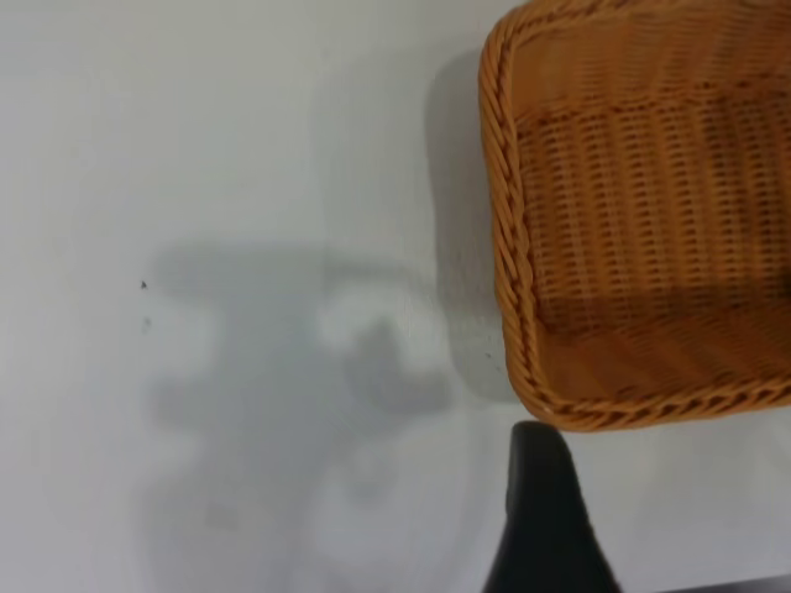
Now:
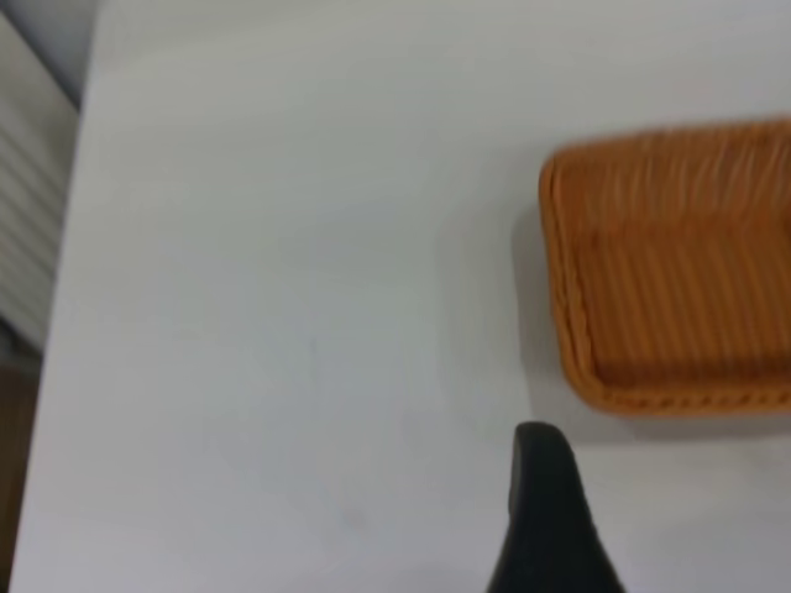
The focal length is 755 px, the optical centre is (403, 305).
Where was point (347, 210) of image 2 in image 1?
[174, 70]
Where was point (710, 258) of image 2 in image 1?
[693, 147]
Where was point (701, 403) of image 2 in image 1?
[686, 406]
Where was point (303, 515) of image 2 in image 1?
[158, 528]
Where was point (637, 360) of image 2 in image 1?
[590, 297]
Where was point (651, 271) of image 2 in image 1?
[617, 168]
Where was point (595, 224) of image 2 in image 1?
[545, 98]
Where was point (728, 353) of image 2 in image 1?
[704, 284]
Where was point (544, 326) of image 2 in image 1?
[471, 249]
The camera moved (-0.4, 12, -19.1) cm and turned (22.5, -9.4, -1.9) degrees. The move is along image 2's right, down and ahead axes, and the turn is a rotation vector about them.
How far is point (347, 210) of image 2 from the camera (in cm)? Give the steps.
Same point in image 1: (174, 70)
Lens distortion: small
Without the rotation = (174, 70) rotated by (-22.5, 9.4, 1.9) degrees = (314, 372)
Parallax in y = 372 - 210 = 162 px
Pixels from centre = 372 - 305 = 67 px
Depth = (focal length * move down - pixels from centre * move ahead) / parallax = (755 * 12 - 67 * (-19.1)) / 162 = (9060 - (-1279.7)) / 162 = 10339.7 / 162 = 63.8 cm
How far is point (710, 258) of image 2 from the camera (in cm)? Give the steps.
Same point in image 1: (693, 147)
Lens distortion: small
Without the rotation = (693, 147) rotated by (-22.5, 9.4, 1.9) degrees = (847, 460)
Parallax in y = 460 - 258 = 202 px
Pixels from centre = 460 - 305 = 155 px
Depth = (focal length * move down - pixels from centre * move ahead) / parallax = (755 * 12 - 155 * (-19.1)) / 202 = (9060 - (-2960.5)) / 202 = 12020.5 / 202 = 59.5 cm
